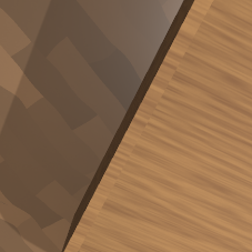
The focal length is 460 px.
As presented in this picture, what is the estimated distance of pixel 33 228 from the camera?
0.783 feet

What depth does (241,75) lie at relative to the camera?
182 mm

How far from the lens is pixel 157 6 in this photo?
0.180 meters

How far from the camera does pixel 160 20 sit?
0.182 m
